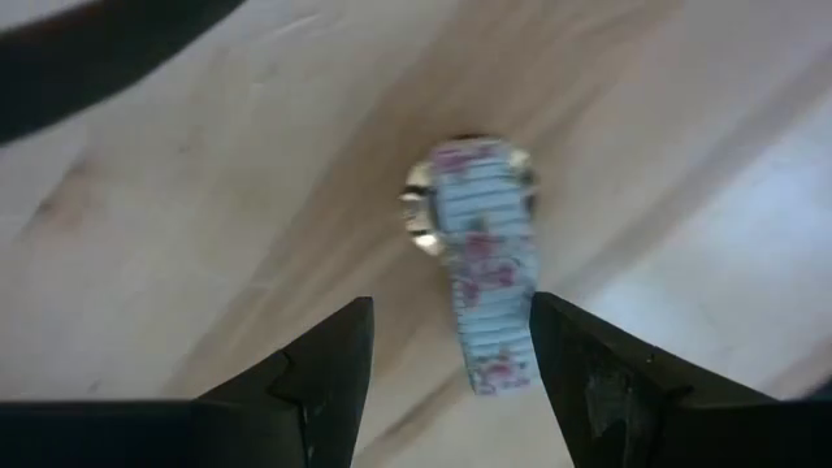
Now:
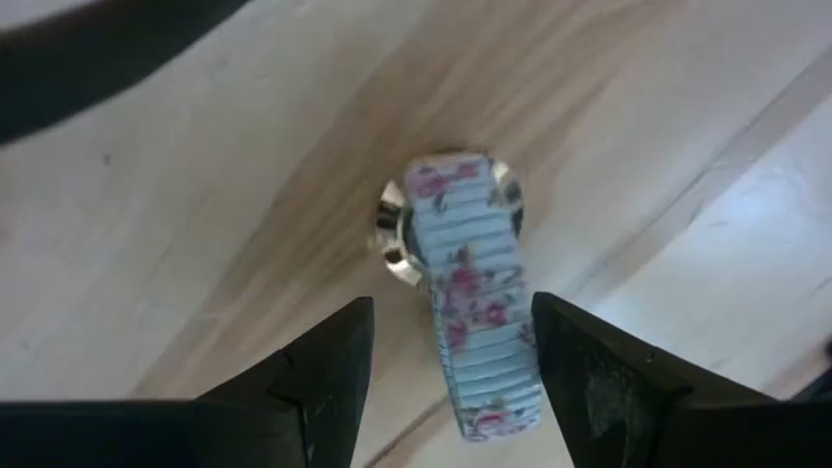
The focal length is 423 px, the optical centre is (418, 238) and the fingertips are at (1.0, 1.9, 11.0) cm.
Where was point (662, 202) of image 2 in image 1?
[664, 193]
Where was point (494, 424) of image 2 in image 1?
[502, 375]
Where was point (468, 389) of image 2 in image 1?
[479, 339]
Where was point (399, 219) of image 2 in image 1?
[424, 197]
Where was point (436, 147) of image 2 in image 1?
[458, 134]
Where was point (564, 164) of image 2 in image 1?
[572, 155]
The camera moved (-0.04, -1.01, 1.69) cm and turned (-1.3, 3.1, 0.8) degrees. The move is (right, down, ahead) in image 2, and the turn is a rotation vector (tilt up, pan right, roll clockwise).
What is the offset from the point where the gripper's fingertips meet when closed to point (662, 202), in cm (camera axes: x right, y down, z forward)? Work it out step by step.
Same point in image 1: (664, 193)
Lens distortion: small
With the camera's turn undone = (664, 193) rotated by (1.3, -3.1, -0.8) degrees = (634, 182)
Disparity in x = 634 - 662 = -28 px
Pixels from centre = 634 - 418 = 216 px
Depth = (focal length * move right - pixels from centre * move ahead) / disparity = (423 * (-0.04) - 216 * 1.69) / (-28) = (-16.92 - 365.04) / (-28) = -381.96 / (-28) = 13.6 cm
Right of the camera = (x - centre x) * depth / focal length = (662 - 418) * 13.6 / 423 = 7.8 cm
Down from the camera = (y - centre y) * depth / focal length = (202 - 238) * 13.6 / 423 = -1.2 cm
Offset = (right, down, depth) - fingertips = (7.8, -1.2, 13.6) - (1.0, 1.9, 11.0) = (6.8, -3.1, 2.6) cm
Between the fingers? no
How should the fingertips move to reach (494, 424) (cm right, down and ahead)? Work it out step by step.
Same point in image 1: (502, 375)
Lens distortion: small
With the camera's turn undone = (502, 375) rotated by (1.3, -3.1, -0.8) degrees = (480, 362)
Disparity in y = 362 - 424 = -62 px
Pixels from centre = 362 - 238 = 124 px
Depth = (focal length * move down - pixels from centre * move ahead) / disparity = (423 * (-1.01) - 124 * 1.69) / (-62) = (-427.23 - 209.56) / (-62) = -636.79 / (-62) = 10.3 cm
Right of the camera = (x - centre x) * depth / focal length = (494 - 418) * 10.3 / 423 = 1.9 cm
Down from the camera = (y - centre y) * depth / focal length = (424 - 238) * 10.3 / 423 = 4.5 cm
Offset = (right, down, depth) - fingertips = (1.9, 4.5, 10.3) - (1.0, 1.9, 11.0) = (0.9, 2.6, -0.7) cm
Between the fingers? no
